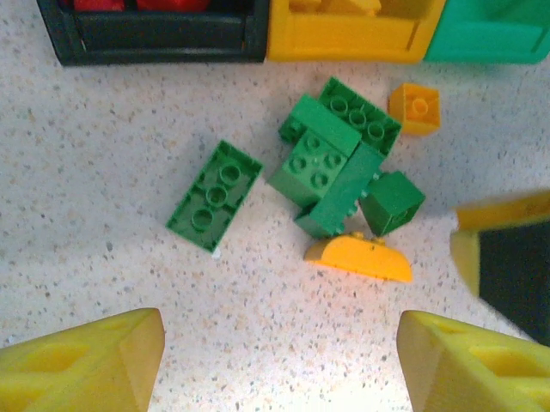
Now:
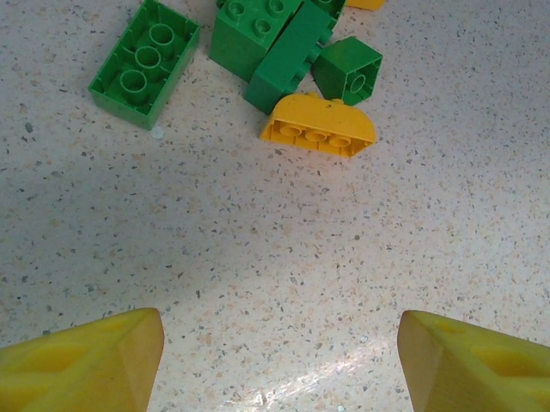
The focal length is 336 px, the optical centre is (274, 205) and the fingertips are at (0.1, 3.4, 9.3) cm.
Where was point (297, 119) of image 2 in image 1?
[343, 261]
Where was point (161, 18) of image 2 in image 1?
[231, 158]
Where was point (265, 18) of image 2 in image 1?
[323, 171]
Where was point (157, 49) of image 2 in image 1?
[225, 188]
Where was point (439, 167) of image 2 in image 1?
[468, 290]
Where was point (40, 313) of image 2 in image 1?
out of view
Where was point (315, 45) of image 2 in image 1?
[365, 186]
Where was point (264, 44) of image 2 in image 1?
[320, 193]
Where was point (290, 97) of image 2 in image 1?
[338, 240]
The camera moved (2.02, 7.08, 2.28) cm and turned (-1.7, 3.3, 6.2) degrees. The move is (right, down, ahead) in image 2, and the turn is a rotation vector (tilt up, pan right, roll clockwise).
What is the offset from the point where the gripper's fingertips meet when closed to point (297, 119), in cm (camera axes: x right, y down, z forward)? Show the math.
Match in image 1: (343, 261)
Lens distortion: small
Without the rotation = (343, 261) rotated by (1.7, -3.3, -6.2) degrees = (328, 244)
Shift in y = 244 - 119 = 125 px
Pixels from centre = 244 - 205 = 39 px
Depth = (focal length * move down - pixels from centre * move ahead) / shift = (336 * 7.08 - 39 * 2.28) / 125 = (2378.88 - 88.92) / 125 = 2289.96 / 125 = 18.3 cm
Right of the camera = (x - centre x) * depth / focal length = (297 - 274) * 18.3 / 336 = 1.3 cm
Down from the camera = (y - centre y) * depth / focal length = (119 - 205) * 18.3 / 336 = -4.7 cm
Offset = (right, down, depth) - fingertips = (1.3, -4.7, 18.3) - (0.1, 3.4, 9.3) = (1.2, -8.1, 9.0) cm
Would the fingertips close on that exact spot? no
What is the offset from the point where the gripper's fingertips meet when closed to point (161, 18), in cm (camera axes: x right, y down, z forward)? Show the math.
Match in image 1: (231, 158)
Lens distortion: small
Without the rotation = (231, 158) rotated by (1.7, -3.3, -6.2) degrees = (206, 153)
Shift in y = 153 - 18 = 135 px
Pixels from centre = 153 - 205 = -52 px
Depth = (focal length * move down - pixels from centre * move ahead) / shift = (336 * 7.08 - (-52) * 2.28) / 135 = (2378.88 - (-118.56)) / 135 = 2497.44 / 135 = 18.5 cm
Right of the camera: about -6.3 cm
Down from the camera: about -10.5 cm
Offset = (right, down, depth) - fingertips = (-6.3, -10.5, 18.5) - (0.1, 3.4, 9.3) = (-6.4, -13.9, 9.2) cm
Would the fingertips close on that exact spot? no
